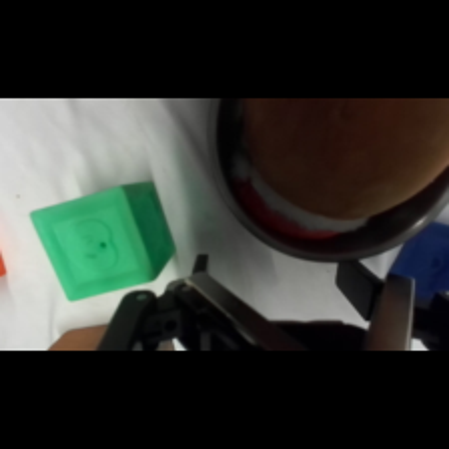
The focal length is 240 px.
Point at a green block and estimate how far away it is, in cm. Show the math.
Location: (101, 241)
Endpoints: (92, 195), (118, 288)
Span in pixels = √((118 − 92)² + (288 − 195)²) = 97 px
True span ≈ 5.5 cm
Distance from the camera = focal length × true span ÷ span in pixels = 240 × 5.5 ÷ 97 = 13.6 cm
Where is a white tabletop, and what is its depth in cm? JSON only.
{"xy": [111, 141], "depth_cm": 17.1}
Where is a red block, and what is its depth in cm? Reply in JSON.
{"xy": [3, 263], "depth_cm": 19.2}
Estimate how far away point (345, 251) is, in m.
0.135
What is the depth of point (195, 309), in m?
0.096
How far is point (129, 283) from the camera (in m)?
0.141
